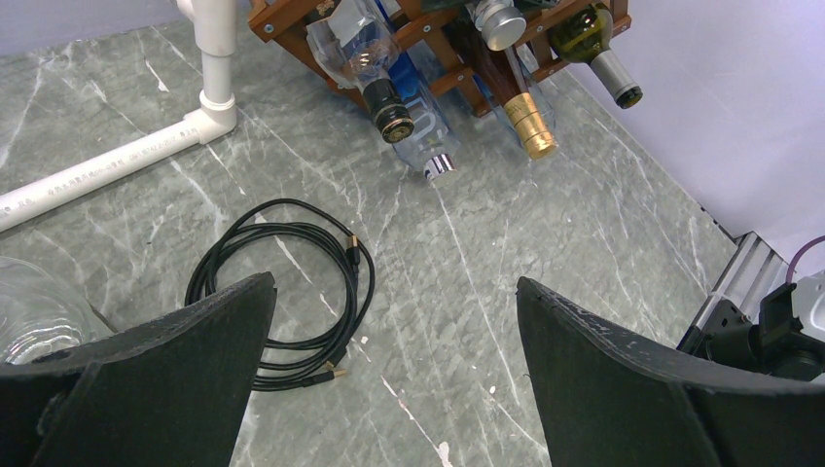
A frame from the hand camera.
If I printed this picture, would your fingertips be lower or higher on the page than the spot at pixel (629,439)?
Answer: higher
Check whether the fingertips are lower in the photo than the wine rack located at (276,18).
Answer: yes
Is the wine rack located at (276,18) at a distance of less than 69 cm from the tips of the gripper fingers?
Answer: yes
